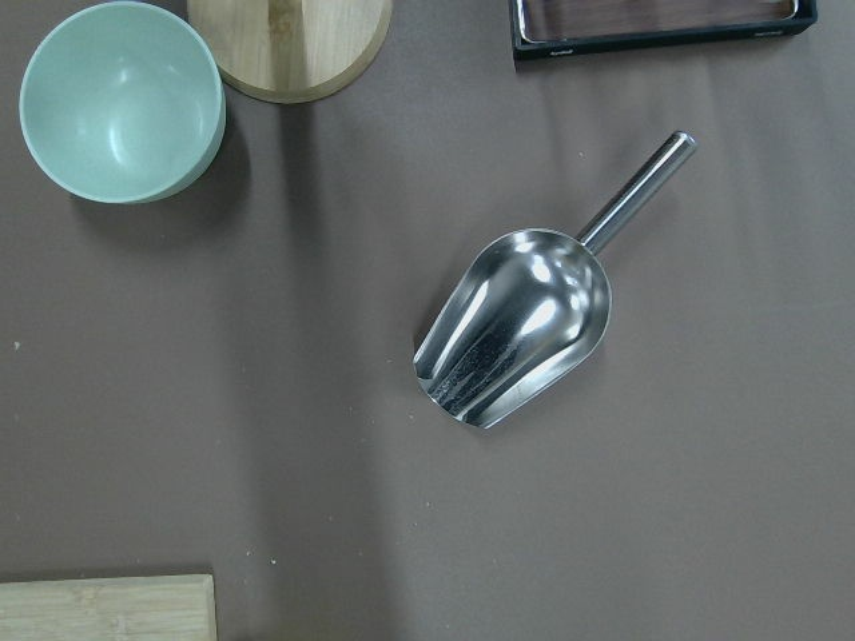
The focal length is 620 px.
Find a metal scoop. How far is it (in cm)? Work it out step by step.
Pixel: (524, 317)
Edge pixels: (436, 402), (695, 142)
Apparent size = sqrt((695 - 436)^2 + (402 - 142)^2) = 367 px
Actual size ≈ 23.5 cm
Depth = focal length * actual size / apparent size = 620 * 23.5 / 367 = 39.7 cm
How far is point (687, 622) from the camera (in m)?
0.422
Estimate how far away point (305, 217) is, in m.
0.444
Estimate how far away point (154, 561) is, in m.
0.437
